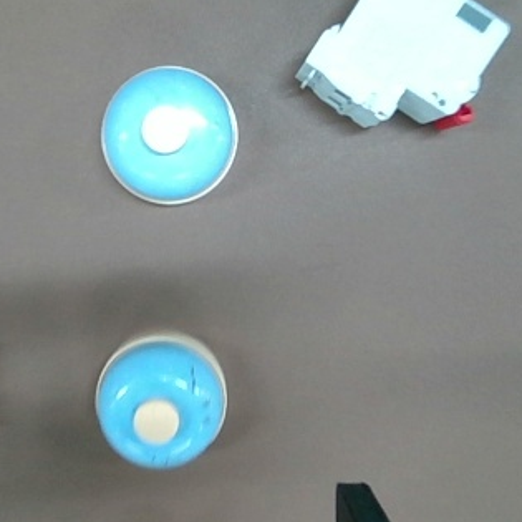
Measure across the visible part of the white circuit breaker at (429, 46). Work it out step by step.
Real span ~ 6.2 cm
Opposite edges: (358, 0), (482, 80)
Span in pixels = sqrt((482 - 358)**2 + (80 - 0)**2) = 148 px
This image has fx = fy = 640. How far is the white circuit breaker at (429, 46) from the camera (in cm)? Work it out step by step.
Distance from the camera = focal length * real span / span in pixels = 640 * 6.2 / 148 = 26.8 cm
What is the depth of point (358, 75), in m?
0.272
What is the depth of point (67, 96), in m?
0.310
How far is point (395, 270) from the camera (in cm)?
31.4
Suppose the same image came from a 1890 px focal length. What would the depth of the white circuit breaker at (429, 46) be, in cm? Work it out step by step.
Distance from the camera = focal length * real span / span in pixels = 1890 * 6.2 / 148 = 79.2 cm
